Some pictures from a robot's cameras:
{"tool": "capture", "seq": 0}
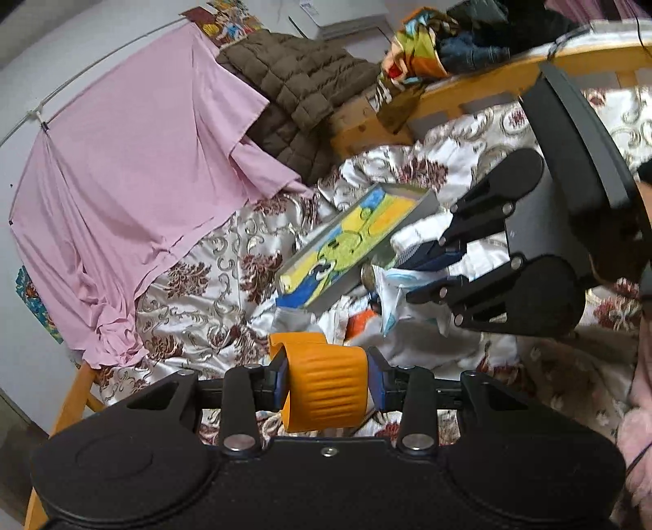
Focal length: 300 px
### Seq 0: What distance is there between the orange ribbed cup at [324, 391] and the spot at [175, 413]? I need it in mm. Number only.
71

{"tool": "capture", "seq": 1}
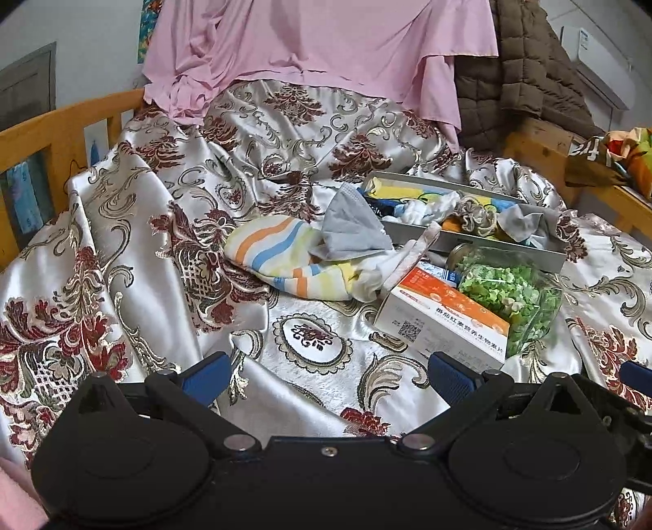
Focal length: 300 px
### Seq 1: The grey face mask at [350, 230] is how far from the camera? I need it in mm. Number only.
322

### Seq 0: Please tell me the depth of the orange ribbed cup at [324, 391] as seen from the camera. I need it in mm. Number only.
127

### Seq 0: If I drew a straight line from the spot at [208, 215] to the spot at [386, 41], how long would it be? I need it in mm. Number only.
1974

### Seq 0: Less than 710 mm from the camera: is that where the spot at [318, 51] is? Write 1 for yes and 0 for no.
0

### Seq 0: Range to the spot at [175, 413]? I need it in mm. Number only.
68

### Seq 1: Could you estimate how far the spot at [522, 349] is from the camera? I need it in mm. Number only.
285

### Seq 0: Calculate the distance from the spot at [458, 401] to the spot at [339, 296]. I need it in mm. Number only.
444

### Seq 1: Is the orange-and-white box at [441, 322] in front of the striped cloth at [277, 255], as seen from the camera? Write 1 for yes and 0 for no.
1

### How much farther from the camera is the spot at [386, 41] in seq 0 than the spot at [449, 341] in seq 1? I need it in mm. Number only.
1538

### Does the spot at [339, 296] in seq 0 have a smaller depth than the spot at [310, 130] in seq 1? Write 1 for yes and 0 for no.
1

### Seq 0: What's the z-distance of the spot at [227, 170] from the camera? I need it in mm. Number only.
1145

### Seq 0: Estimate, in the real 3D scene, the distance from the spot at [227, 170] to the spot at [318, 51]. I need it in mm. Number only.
618

